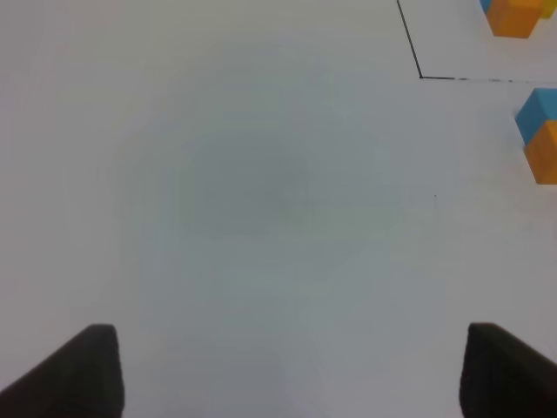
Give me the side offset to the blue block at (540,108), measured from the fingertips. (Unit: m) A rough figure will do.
Right 0.23 m.
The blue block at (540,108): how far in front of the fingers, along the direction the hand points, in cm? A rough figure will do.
37 cm.
